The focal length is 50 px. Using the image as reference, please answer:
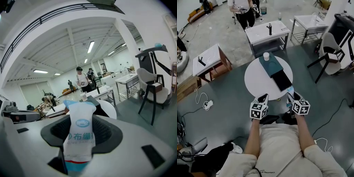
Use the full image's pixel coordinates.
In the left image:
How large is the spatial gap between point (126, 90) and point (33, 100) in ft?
18.579

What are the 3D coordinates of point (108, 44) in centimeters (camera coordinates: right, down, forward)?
(178.1, -369.6, 359.1)

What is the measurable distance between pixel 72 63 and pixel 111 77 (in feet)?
13.187

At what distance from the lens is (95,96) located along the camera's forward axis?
3.993 feet

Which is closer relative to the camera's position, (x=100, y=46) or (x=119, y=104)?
(x=119, y=104)

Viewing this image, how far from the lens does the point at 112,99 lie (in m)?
1.433

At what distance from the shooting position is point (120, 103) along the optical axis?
1.405 m

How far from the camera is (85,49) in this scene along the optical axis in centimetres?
338.4

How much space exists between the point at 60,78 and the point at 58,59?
10.039 feet

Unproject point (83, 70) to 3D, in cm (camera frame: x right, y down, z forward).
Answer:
(-54.4, -214.1, 625.3)

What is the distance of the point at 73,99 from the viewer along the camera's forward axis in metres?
4.132

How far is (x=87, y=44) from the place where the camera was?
274.3 cm

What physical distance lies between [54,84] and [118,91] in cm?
636.2

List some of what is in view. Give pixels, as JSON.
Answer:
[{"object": "packet", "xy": [80, 128]}]

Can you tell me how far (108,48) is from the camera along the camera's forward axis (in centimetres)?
451.9

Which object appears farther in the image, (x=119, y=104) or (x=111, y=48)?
(x=111, y=48)

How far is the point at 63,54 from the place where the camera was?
9.007ft
